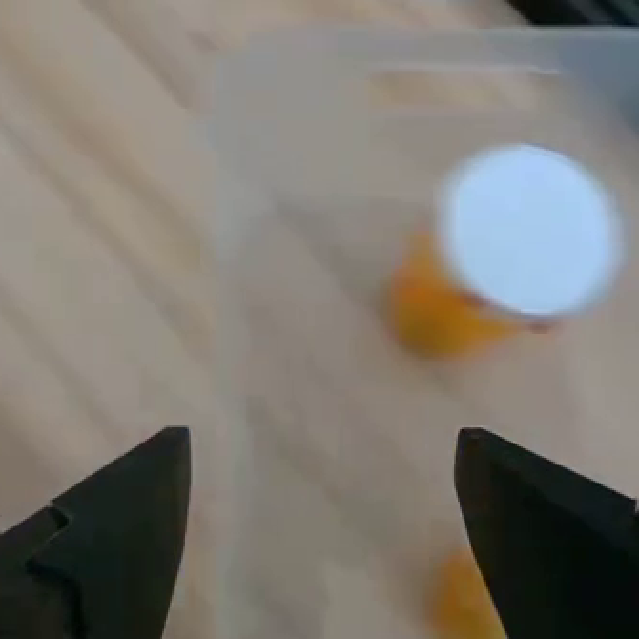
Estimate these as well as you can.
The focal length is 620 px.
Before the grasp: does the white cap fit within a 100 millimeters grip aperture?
Yes.
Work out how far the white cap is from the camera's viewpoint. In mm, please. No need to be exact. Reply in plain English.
That's 154 millimeters.
